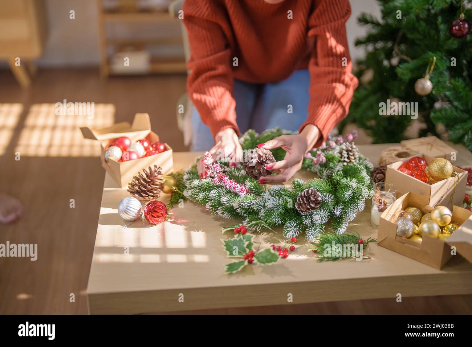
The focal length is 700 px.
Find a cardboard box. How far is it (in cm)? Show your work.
Pixel: (134, 135)
Edge pixels: (80, 128), (173, 167)
Apparent size = √((173 - 80)² + (167 - 128)²) = 101 px
Actual size ≈ 21.9 cm
Distance = focal length × actual size / apparent size = 700 × 21.9 / 101 = 151.8 cm
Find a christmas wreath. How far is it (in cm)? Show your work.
Pixel: (283, 200)
Edge pixels: (174, 193), (370, 186)
Apparent size = √((370 - 174)² + (193 - 186)²) = 196 px
Actual size ≈ 39.0 cm
Distance = focal length × actual size / apparent size = 700 × 39.0 / 196 = 139.3 cm
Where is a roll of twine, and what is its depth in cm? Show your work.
Pixel: (396, 155)
Edge pixels: (378, 160), (417, 150)
Apparent size = √((417 - 378)² + (160 - 150)²) = 40 px
Actual size ≈ 8.8 cm
Distance = focal length × actual size / apparent size = 700 × 8.8 / 40 = 154.0 cm
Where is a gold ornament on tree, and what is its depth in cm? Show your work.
Pixel: (425, 81)
Edge pixels: (420, 95), (434, 56)
Apparent size = √((434 - 420)² + (95 - 56)²) = 41 px
Actual size ≈ 9.6 cm
Distance = focal length × actual size / apparent size = 700 × 9.6 / 41 = 163.9 cm
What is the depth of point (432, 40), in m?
1.69
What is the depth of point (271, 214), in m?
1.34
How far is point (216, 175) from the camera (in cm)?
142.3
